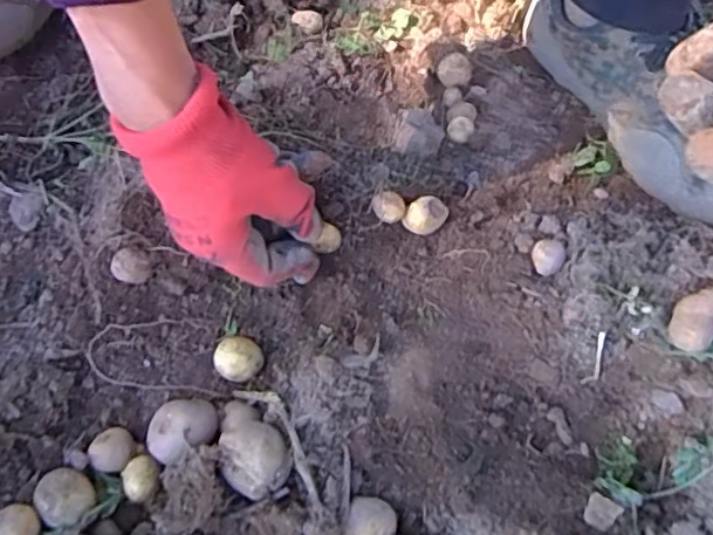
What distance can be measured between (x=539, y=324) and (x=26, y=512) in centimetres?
29.5

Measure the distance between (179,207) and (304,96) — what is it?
0.175 meters

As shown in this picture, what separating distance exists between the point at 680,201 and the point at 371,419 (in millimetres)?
239

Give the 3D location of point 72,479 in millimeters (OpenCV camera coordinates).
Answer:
(-152, 113, 347)

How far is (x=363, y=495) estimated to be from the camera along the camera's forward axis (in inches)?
14.05

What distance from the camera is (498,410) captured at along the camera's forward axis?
37.6 centimetres

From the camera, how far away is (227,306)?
1.333 ft

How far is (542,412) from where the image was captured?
379mm

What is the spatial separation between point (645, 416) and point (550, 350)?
6.1 centimetres

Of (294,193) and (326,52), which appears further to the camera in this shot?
(326,52)

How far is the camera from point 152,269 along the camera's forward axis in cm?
39.9

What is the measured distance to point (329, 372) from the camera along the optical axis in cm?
37.5

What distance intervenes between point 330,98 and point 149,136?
0.649ft

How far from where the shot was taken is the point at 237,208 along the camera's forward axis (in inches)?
13.13

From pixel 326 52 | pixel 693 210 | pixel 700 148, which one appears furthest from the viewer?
pixel 326 52

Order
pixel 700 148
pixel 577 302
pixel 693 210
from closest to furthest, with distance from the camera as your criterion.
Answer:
pixel 700 148 → pixel 577 302 → pixel 693 210

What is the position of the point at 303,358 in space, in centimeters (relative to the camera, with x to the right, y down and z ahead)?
(-3.1, 5.4, 38.5)

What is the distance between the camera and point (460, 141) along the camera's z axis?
0.465 m

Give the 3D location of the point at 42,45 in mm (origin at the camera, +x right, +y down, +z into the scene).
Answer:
(-252, -179, 516)

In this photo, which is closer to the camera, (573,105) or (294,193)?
(294,193)

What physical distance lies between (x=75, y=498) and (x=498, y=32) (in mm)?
430

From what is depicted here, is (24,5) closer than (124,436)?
No

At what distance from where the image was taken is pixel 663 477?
0.345 metres
